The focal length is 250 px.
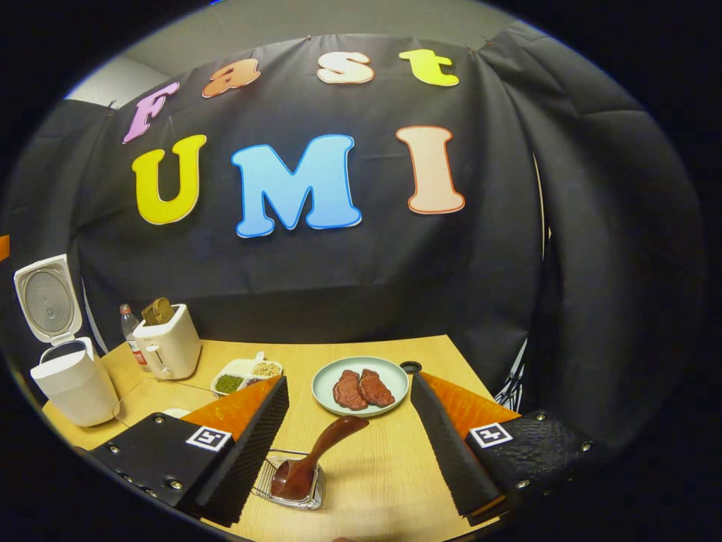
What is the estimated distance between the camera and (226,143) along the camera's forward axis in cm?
54.3

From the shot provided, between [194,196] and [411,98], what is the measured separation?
2.445ft

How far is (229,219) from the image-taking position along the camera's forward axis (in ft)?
1.945

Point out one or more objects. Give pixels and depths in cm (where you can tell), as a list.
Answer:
- pale plate [359, 386]: 43.0 cm
- bottle [128, 327]
- white rice cooker [68, 380]
- wooden table [384, 482]
- wire chopstick holder [317, 491]
- white toaster [170, 350]: 41.5 cm

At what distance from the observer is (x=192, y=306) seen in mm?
630

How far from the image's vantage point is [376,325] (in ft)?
2.232

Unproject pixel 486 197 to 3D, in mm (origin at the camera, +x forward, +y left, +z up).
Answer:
(614, -374, 246)

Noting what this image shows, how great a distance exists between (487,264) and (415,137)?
0.471 m

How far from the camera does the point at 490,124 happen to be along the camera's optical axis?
55.9 centimetres

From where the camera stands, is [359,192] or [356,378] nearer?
[356,378]

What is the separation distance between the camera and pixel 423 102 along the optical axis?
21.88 inches

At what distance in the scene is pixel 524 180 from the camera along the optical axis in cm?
58.7

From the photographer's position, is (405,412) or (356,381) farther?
(356,381)

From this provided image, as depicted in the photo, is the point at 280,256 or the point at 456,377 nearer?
the point at 456,377

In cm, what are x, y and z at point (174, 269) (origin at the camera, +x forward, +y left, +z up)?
(60.1, 59.1, 0.7)

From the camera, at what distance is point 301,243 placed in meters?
0.622

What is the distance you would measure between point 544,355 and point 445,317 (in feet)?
1.288

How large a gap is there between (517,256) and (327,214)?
0.590 meters
